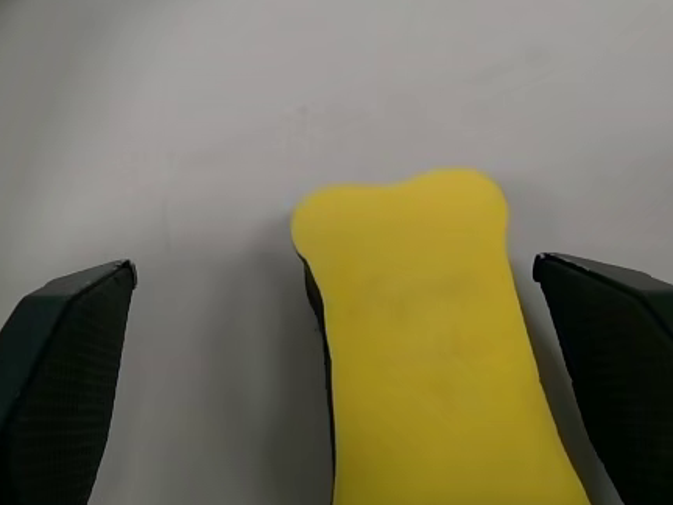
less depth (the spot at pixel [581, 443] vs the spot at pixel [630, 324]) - The spot at pixel [630, 324].
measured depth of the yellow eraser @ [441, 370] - 9.1 centimeters.
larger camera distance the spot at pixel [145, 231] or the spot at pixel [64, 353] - The spot at pixel [145, 231].
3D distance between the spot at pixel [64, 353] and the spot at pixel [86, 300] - 0.9 centimeters.
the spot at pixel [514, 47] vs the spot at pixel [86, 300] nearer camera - The spot at pixel [86, 300].
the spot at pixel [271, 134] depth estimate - 13.5 centimeters.
